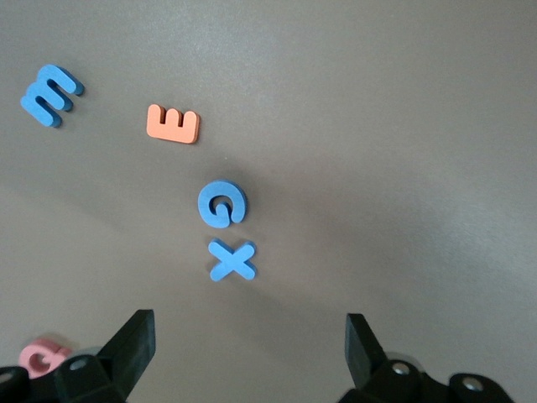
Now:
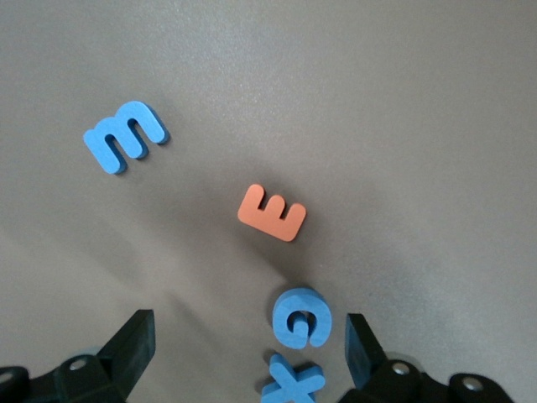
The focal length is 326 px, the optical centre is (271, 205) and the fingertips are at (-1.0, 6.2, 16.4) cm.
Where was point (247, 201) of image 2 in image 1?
[151, 119]
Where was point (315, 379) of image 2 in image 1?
[246, 249]
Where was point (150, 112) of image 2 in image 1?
[60, 70]
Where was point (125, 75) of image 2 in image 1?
[37, 47]
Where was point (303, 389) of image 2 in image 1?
[239, 260]
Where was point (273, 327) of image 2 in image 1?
[200, 214]
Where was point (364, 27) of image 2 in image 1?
out of view
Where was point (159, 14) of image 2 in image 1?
out of view
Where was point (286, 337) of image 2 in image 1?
[213, 220]
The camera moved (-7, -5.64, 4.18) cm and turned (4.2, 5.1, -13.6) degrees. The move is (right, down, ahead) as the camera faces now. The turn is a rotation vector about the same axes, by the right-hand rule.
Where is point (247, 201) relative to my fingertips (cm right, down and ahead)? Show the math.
Match in image 1: (151, 119)
Lens distortion: small
Without the rotation = (151, 119) rotated by (-4.2, -5.1, 13.6) degrees = (141, 112)
Disparity in x = 141 - 247 = -106 px
Pixels from centre = 141 - 271 = -130 px
Depth = (focal length * move right - pixels from centre * move ahead) / disparity = (326 * (-7) - (-130) * 4.18) / (-106) = (-2282 - (-543.4)) / (-106) = -1738.6 / (-106) = 16.4 cm
Right of the camera = (x - centre x) * depth / focal length = (247 - 271) * 16.4 / 326 = -1.2 cm
Down from the camera = (y - centre y) * depth / focal length = (201 - 205) * 16.4 / 326 = -0.2 cm
From the fingertips = (right, down, depth) - fingertips = (-1.2, -0.2, 16.4) - (-1.0, 6.2, 16.4) = (-0.2, -6.4, 0.0) cm
If I closed now, would that point be between the fingertips? no
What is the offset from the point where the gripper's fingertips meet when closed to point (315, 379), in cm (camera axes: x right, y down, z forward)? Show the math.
Match in image 1: (246, 249)
Lens distortion: small
Without the rotation = (246, 249) rotated by (-4.2, -5.1, 13.6) degrees = (204, 263)
Disparity in y = 263 - 379 = -116 px
Pixels from centre = 263 - 205 = 58 px
Depth = (focal length * move down - pixels from centre * move ahead) / disparity = (326 * (-5.64) - 58 * 4.18) / (-116) = (-1838.64 - 242.44) / (-116) = -2081.08 / (-116) = 17.9 cm
Right of the camera: about 2.5 cm
Down from the camera: about 9.7 cm
From the fingertips = (right, down, depth) - fingertips = (2.5, 9.7, 17.9) - (-1.0, 6.2, 16.4) = (3.5, 3.5, 1.5) cm
If I closed now, would that point be between the fingertips? no
